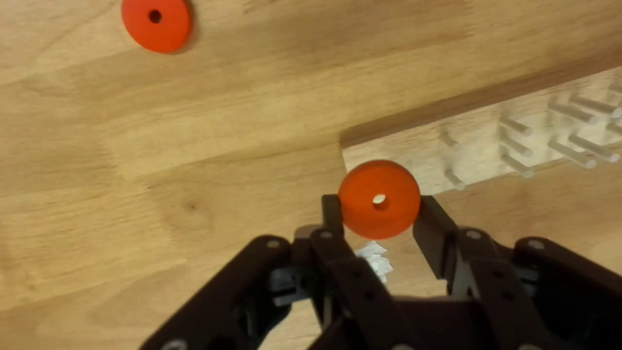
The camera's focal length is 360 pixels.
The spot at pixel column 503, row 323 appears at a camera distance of 3 inches.
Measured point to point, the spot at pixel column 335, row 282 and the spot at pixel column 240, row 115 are 6 inches apart.
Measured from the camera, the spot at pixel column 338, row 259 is 4 inches away.
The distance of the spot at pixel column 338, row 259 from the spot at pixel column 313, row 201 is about 6 inches.
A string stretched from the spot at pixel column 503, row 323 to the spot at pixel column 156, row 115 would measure 9 inches.
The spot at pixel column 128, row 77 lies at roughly 8 inches from the camera.
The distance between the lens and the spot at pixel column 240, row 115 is 9 inches.
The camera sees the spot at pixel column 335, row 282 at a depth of 4 inches.
